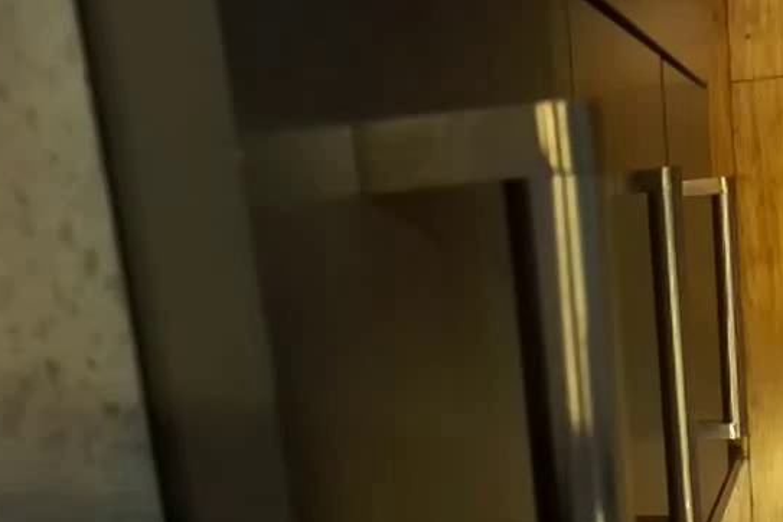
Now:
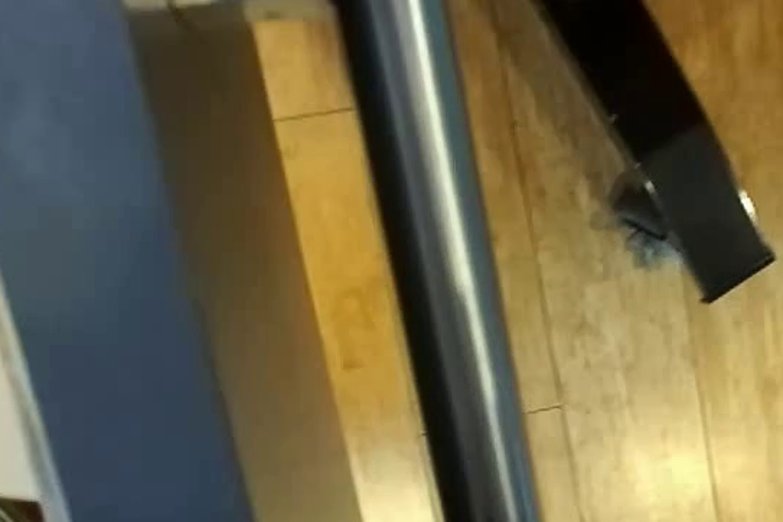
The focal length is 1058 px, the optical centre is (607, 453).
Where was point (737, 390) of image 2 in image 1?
out of view
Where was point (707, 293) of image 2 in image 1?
out of view
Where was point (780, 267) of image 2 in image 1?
out of view
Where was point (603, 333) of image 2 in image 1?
out of view
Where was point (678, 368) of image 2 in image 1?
out of view
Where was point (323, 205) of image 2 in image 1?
out of view
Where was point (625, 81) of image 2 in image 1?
out of view
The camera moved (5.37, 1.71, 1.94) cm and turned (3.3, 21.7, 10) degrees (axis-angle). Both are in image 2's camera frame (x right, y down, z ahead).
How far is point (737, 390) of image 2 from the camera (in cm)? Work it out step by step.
Match in image 1: out of view, so can't triangulate
Estimated depth ≈ 103.7 cm
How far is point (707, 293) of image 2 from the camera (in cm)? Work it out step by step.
Match in image 1: out of view, so can't triangulate
Estimated depth ≈ 89.6 cm
